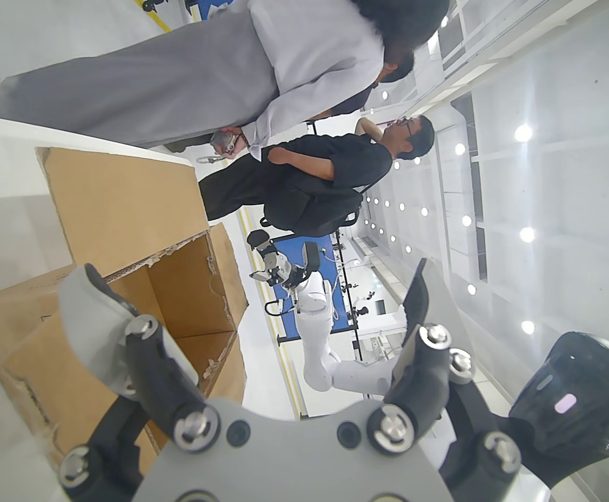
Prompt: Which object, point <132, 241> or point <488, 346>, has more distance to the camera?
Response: Point <488, 346>.

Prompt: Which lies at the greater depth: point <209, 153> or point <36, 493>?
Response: Point <209, 153>.

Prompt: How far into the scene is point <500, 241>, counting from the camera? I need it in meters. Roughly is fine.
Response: 4.1 meters.

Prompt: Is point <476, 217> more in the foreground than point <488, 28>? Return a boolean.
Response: False

